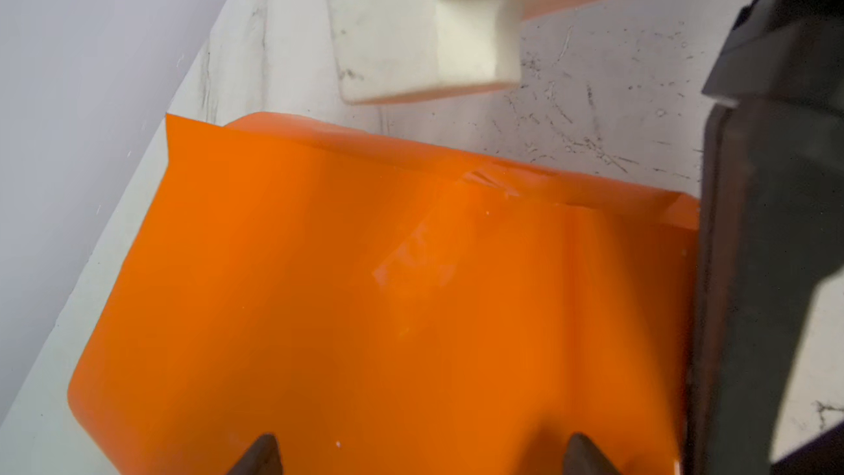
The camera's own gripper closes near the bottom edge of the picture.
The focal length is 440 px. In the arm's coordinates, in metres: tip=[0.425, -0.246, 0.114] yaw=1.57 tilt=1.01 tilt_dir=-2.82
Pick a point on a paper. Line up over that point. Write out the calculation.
Paper: at (386, 301)
Where the gripper would land: (448, 464)
Gap right in the image ≈ -0.016 m
Gap up in the image ≈ 0.038 m
Image right, in the arm's axes = (cos(yaw), sin(yaw)) = (cos(1.57), sin(1.57)) = (0.001, 1.000)
Image up, in the arm's axes = (-sin(yaw), cos(yaw)) = (-1.000, 0.001)
Move = gap right * image right + gap up * image up = -0.016 * (0.001, 1.000) + 0.038 * (-1.000, 0.001) = (-0.038, -0.016) m
Target = tip + move = (0.425, -0.246) + (-0.038, -0.016) = (0.387, -0.262) m
Distance to move = sqrt((-0.038)^2 + (-0.016)^2) = 0.041 m
Already lined up (within 0.02 m)? 0.041 >= 0.02, so no
